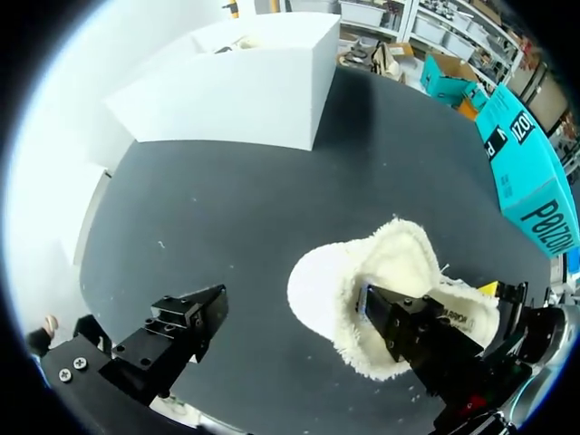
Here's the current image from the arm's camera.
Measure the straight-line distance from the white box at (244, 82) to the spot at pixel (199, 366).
Roughly 31.6 cm.

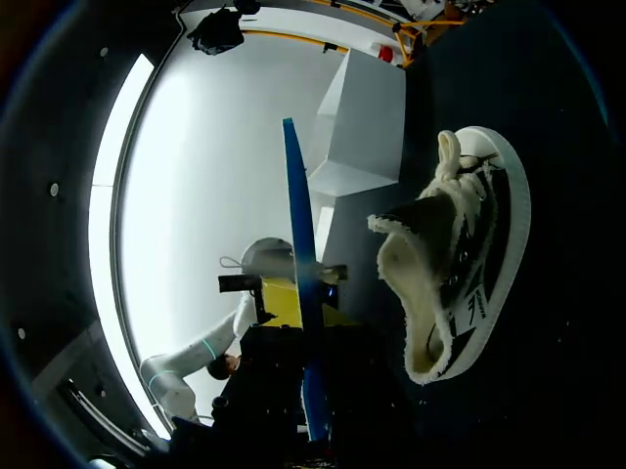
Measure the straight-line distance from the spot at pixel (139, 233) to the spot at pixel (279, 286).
Roughly 185.4 cm.

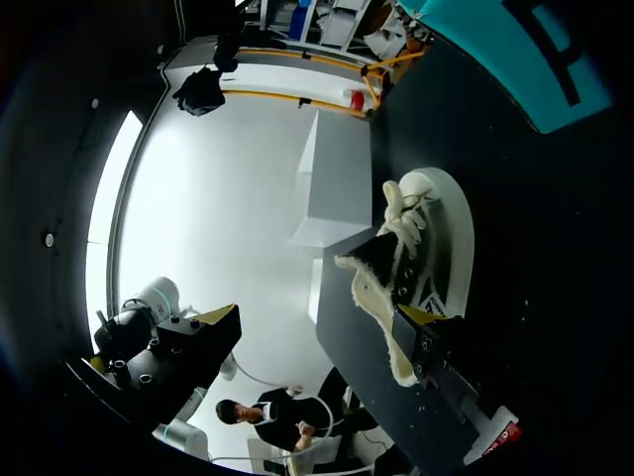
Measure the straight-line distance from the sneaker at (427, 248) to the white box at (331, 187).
Roughly 28.1 cm.

